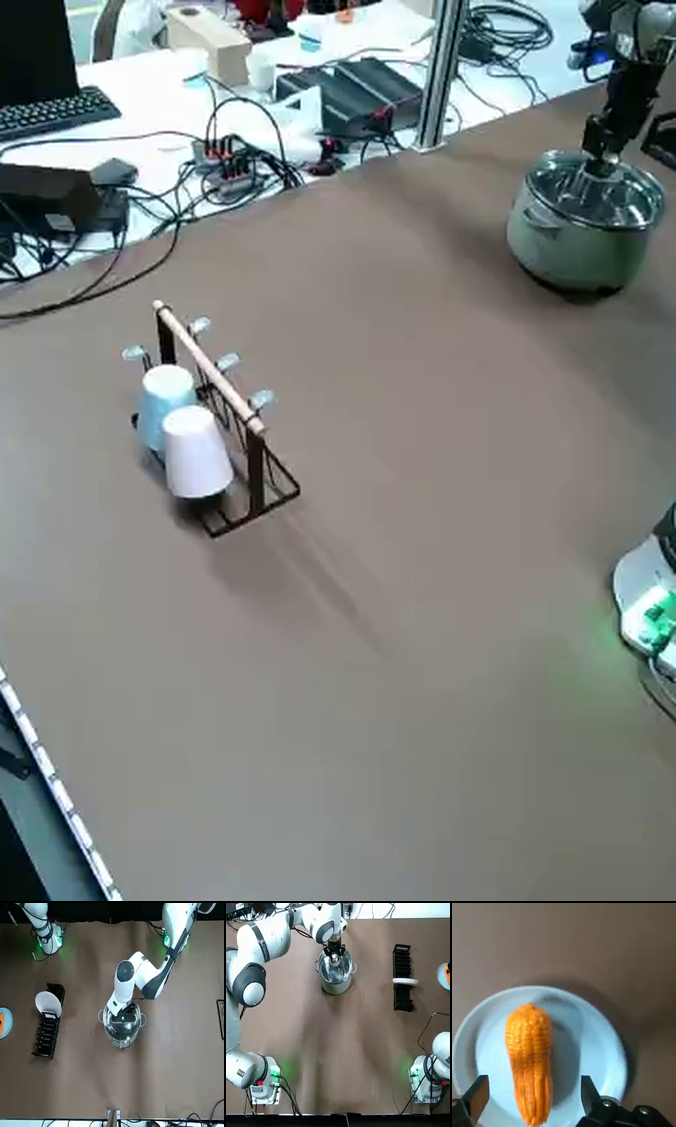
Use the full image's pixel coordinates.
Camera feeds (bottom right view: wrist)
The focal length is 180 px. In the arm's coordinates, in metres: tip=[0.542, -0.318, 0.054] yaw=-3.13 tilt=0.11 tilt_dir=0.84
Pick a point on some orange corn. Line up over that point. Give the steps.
Orange corn: at (530, 1062)
Going straight down, the gripper lands at: (536, 1075)
Gap right in the picture: about -0.005 m
Gap up in the picture: about 0.013 m
Picture right, in the arm's axes = (cos(yaw), sin(yaw)) = (cos(-3.13), sin(-3.13)) = (-1.000, -0.012)
Picture up, in the arm's axes = (-sin(yaw), cos(yaw)) = (0.012, -1.000)
Move = gap right * picture right + gap up * picture up = -0.005 * (-1.000, -0.012) + 0.013 * (0.012, -1.000) = (0.005, -0.013) m
Goal = tip + move = (0.542, -0.318) + (0.005, -0.013) = (0.547, -0.331) m
Distance to move = sqrt(0.005^2 + (-0.013)^2) = 0.014 m
Already lined up (within 0.02 m)? 0.014 < 0.02, so yes
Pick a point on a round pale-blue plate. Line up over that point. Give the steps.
Round pale-blue plate: at (596, 1052)
Going straight down, the gripper lands at: (536, 1075)
Gap right in the picture: about 0.059 m
Gap up in the picture: about 0.007 m
Picture right, in the arm's axes = (cos(yaw), sin(yaw)) = (cos(-3.13), sin(-3.13)) = (-1.000, -0.012)
Picture up, in the arm's axes = (-sin(yaw), cos(yaw)) = (0.012, -1.000)
Move = gap right * picture right + gap up * picture up = 0.059 * (-1.000, -0.012) + 0.007 * (0.012, -1.000) = (-0.059, -0.008) m
Goal = tip + move = (0.542, -0.318) + (-0.059, -0.008) = (0.483, -0.326) m
Distance to move = sqrt((-0.059)^2 + (-0.008)^2) = 0.060 m
Already lined up (within 0.02 m)? 0.060 >= 0.02, so no
